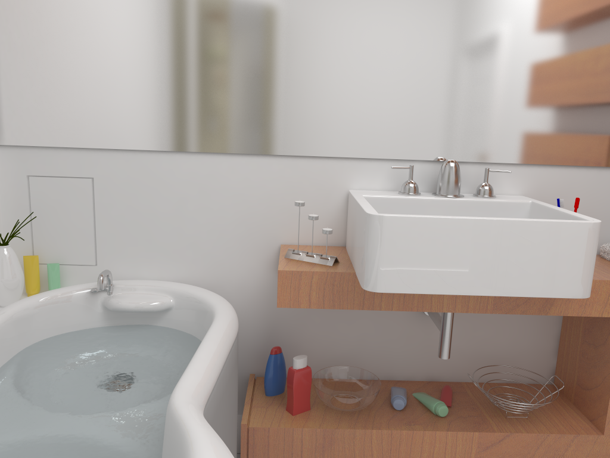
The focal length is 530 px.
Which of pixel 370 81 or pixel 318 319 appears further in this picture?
pixel 318 319

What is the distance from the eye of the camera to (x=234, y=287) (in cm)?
202

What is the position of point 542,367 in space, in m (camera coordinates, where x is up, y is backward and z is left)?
(-0.55, -2.11, -0.95)

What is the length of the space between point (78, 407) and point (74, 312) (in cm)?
55

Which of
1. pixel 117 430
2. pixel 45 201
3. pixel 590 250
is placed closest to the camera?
pixel 117 430

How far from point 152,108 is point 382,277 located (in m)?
1.03

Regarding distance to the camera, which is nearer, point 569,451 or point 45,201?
point 569,451

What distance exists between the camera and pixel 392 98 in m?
1.89

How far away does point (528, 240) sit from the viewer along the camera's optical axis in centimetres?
144

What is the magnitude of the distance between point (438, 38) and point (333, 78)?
39 cm

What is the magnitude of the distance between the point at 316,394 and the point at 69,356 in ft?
2.69

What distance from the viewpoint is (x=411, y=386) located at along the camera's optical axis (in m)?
2.06

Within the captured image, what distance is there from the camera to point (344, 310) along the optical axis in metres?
2.05

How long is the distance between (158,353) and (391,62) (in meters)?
1.26

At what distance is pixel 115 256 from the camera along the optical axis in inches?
78.3

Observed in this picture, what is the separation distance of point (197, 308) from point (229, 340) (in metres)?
0.33

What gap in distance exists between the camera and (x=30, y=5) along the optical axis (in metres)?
1.81

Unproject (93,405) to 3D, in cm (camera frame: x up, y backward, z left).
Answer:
(-45, -136, 54)

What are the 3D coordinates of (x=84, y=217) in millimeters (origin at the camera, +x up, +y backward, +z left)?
(41, -1960, 819)

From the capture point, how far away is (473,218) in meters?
1.43

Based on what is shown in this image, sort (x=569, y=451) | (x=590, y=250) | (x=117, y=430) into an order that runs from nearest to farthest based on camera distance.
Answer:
(x=117, y=430), (x=590, y=250), (x=569, y=451)

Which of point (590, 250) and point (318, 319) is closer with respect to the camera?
point (590, 250)

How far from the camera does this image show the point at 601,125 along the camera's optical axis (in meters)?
1.92
